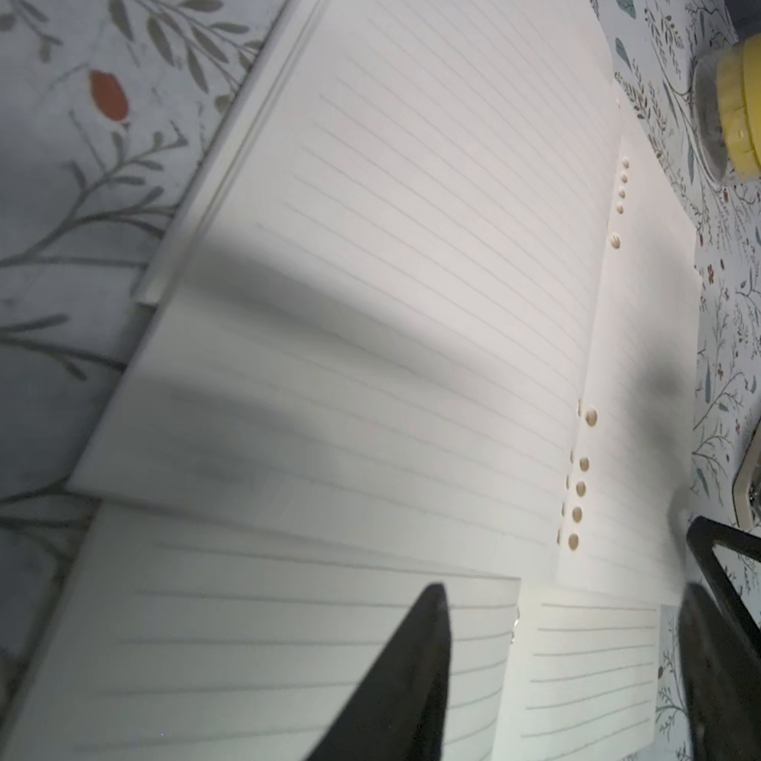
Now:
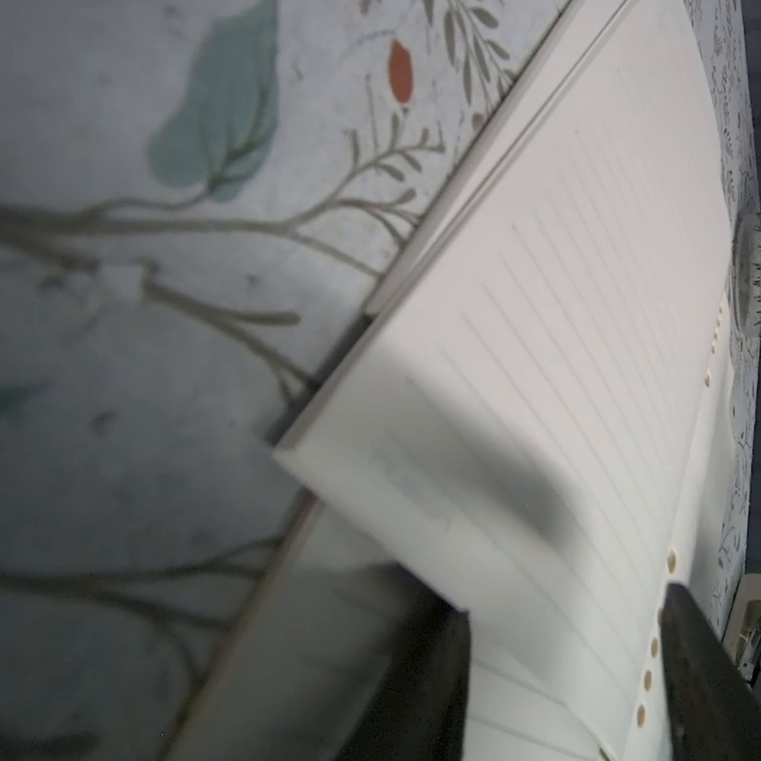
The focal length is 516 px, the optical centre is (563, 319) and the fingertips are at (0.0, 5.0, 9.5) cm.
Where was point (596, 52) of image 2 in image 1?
out of view
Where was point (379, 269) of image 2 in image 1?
[141, 261]
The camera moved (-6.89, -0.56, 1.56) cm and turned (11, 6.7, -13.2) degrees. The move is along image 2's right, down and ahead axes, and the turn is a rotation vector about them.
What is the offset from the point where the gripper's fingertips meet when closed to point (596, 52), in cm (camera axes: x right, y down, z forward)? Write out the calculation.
Match in image 1: out of view, so can't triangulate
Depth ≈ 14.7 cm
Right of the camera ≈ 1.0 cm
Down from the camera ≈ -7.1 cm
From the fingertips = (right, down, depth) − fingertips = (1.0, -7.1, 14.7) − (0.0, 5.0, 9.5) = (1.0, -12.1, 5.2) cm
Between the fingers? no
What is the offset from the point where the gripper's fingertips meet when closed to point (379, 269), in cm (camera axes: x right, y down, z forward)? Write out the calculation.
Match in image 1: (141, 261)
Lens distortion: small
Without the rotation = (141, 261) rotated by (-11, -6.7, 13.2) degrees = (57, 248)
Disparity in x = 57 − 379 = -322 px
Pixels from centre = 57 − 563 = -506 px
Depth = (focal length × move right − pixels from centre × move ahead) / disparity = (516 × (-6.89) − (-506) × 1.56) / (-322) = (-3555.24 − (-789.36)) / (-322) = -2765.88 / (-322) = 8.6 cm
Right of the camera = (x − centre x) × depth / focal length = (379 − 563) × 8.6 / 516 = -3.1 cm
Down from the camera = (y − centre y) × depth / focal length = (269 − 319) × 8.6 / 516 = -0.8 cm
From the fingertips = (right, down, depth) − fingertips = (-3.1, -0.8, 8.6) − (0.0, 5.0, 9.5) = (-3.1, -5.8, -0.9) cm
Between the fingers? no
